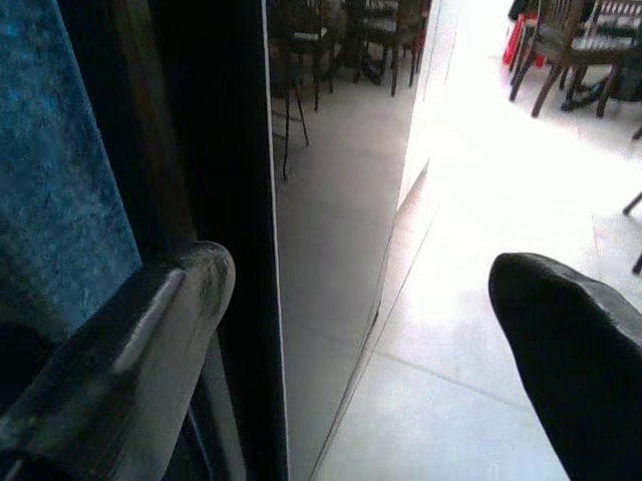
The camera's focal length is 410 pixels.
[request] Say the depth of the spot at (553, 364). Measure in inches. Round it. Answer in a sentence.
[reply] The spot at (553, 364) has a depth from the camera of 3 in.
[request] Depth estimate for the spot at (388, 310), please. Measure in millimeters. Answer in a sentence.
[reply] From where the picture was taken, the spot at (388, 310) is about 1054 mm away.
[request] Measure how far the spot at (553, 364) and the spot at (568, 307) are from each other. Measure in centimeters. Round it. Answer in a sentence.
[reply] The segment joining the spot at (553, 364) and the spot at (568, 307) has a length of 1 cm.
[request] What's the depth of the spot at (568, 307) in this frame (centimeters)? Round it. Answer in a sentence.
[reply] Along the camera's viewing axis, the spot at (568, 307) is 8 cm out.
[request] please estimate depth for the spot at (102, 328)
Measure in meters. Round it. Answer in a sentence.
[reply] The distance between the lens and the spot at (102, 328) is 0.06 m.
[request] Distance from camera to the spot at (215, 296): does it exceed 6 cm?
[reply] yes
